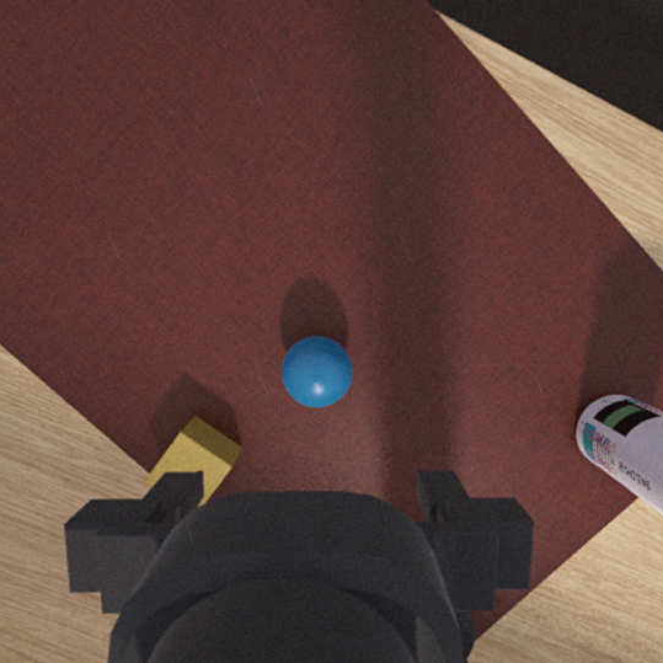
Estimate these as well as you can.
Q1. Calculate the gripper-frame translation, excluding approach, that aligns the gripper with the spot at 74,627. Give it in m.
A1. Left: 0.239 metres, then down: 0.252 metres.

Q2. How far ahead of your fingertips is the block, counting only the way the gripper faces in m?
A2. 0.173 metres.

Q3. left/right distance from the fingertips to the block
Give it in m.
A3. Left: 0.100 metres.

